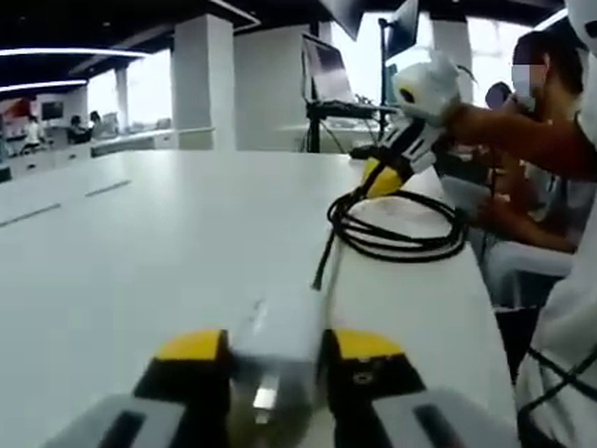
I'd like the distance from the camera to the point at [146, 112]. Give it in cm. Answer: approx. 492.3 centimeters
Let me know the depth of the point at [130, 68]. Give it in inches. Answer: approx. 186.7 inches
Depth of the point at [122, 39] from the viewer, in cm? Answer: approx. 376.1 centimeters
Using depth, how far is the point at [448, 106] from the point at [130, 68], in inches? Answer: approx. 259.9 inches
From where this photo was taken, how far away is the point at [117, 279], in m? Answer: approx. 0.196 meters
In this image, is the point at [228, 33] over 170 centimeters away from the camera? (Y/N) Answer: Y
